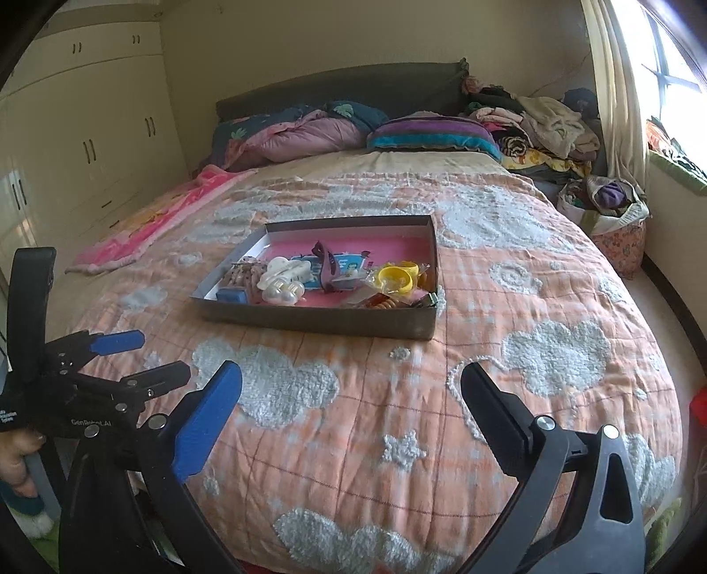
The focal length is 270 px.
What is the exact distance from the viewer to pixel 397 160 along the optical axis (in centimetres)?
97.3

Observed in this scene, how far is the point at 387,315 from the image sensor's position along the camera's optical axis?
25.0 cm

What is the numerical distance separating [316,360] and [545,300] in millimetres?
285

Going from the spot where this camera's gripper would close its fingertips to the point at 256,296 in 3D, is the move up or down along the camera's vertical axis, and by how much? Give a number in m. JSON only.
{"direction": "up", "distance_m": 0.028}

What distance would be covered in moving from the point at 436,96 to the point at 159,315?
2.115 metres

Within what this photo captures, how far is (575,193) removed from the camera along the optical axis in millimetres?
1025

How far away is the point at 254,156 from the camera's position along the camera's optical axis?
4.260ft

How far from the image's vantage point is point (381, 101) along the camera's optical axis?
1665 millimetres

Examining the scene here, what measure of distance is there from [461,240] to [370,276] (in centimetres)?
20.5

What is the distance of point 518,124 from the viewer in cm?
116.4

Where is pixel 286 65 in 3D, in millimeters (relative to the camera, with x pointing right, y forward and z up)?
(-568, 1712, 1958)

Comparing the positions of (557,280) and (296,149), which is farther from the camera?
(296,149)

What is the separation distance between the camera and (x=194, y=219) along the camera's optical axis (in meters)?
0.740

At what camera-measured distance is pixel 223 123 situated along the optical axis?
4.331 ft

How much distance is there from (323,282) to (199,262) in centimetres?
30.6

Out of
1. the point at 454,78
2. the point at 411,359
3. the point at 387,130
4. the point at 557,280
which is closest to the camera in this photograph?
the point at 411,359

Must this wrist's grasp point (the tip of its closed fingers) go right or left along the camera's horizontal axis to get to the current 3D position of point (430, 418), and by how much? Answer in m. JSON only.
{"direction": "right", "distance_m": 0.063}

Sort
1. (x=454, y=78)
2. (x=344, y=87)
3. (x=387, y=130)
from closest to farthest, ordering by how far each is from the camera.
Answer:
1. (x=387, y=130)
2. (x=454, y=78)
3. (x=344, y=87)

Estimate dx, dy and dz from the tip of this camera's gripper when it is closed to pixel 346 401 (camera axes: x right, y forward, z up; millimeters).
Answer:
(-5, 96, -62)

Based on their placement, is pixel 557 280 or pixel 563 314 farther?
pixel 557 280

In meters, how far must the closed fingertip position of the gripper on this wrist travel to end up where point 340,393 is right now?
0.119

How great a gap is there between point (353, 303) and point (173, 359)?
0.777 feet

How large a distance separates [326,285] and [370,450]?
201mm

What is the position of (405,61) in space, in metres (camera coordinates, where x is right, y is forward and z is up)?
(0.440, 1.575, 1.841)

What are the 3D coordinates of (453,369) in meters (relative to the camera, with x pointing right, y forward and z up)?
(0.095, 0.232, -0.074)

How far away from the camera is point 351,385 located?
23.8 cm

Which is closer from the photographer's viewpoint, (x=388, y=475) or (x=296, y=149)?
(x=388, y=475)
